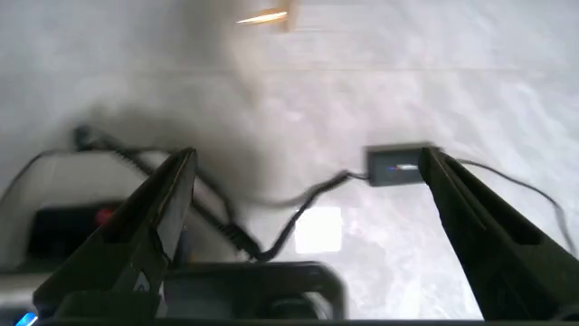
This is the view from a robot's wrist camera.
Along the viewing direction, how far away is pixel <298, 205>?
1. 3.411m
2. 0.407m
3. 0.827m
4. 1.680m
3
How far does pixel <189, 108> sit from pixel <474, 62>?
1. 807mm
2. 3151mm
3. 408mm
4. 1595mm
1
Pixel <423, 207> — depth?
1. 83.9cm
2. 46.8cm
1
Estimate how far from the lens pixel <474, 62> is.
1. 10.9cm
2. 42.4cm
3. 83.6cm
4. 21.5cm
3
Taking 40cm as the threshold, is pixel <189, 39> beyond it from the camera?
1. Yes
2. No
1
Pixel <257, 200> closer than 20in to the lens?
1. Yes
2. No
2
